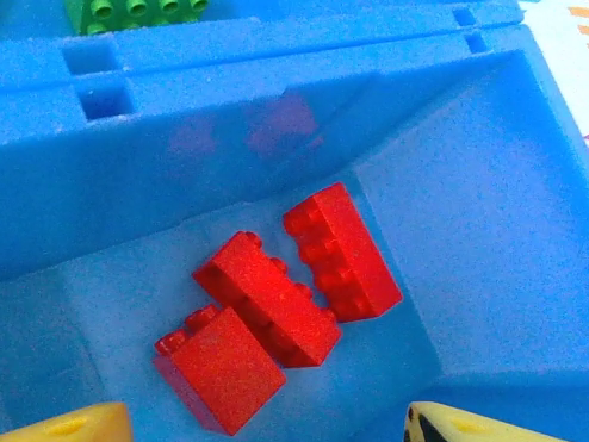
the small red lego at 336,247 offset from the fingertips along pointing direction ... 13 cm.
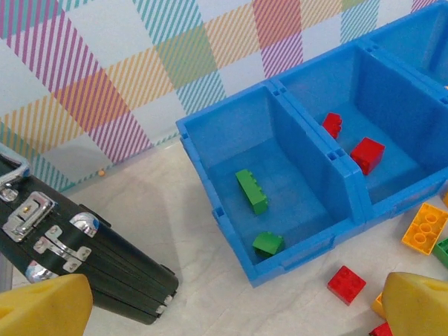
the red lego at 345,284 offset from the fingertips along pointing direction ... 18 cm.
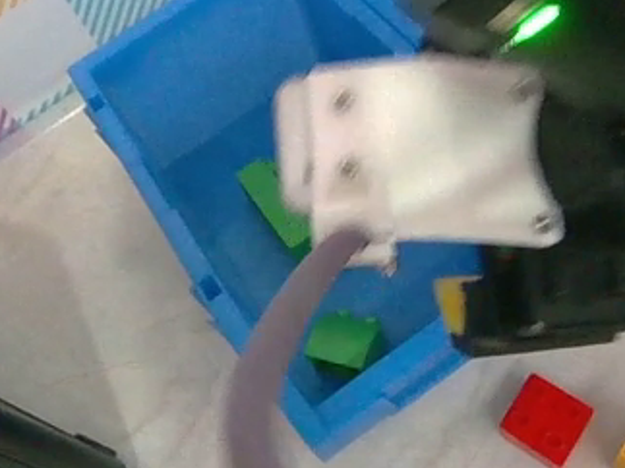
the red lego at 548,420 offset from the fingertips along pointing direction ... 19 cm.
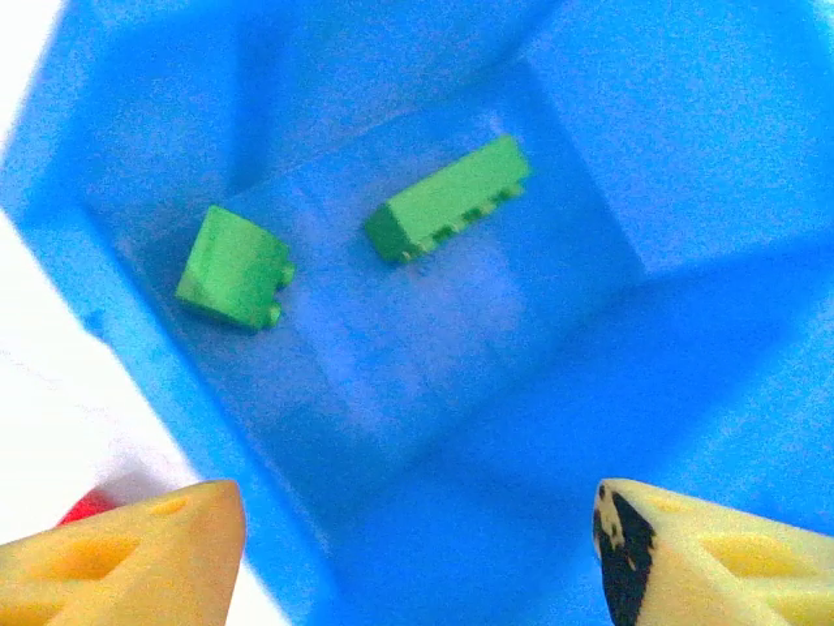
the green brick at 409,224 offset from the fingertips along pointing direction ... 11 cm.
